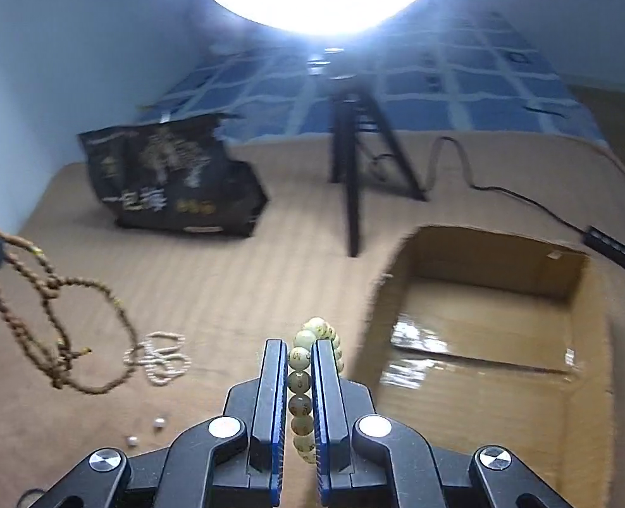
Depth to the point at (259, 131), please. 0.654 metres.
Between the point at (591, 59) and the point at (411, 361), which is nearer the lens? The point at (411, 361).
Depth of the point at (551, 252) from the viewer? 0.281 metres.
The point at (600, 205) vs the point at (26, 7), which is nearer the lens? The point at (600, 205).
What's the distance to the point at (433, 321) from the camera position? 0.319 metres.
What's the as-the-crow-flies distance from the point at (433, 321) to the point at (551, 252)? 0.119 metres.
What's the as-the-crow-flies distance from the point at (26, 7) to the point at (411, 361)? 0.881 metres.
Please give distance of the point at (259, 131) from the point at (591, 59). 1.522 metres.
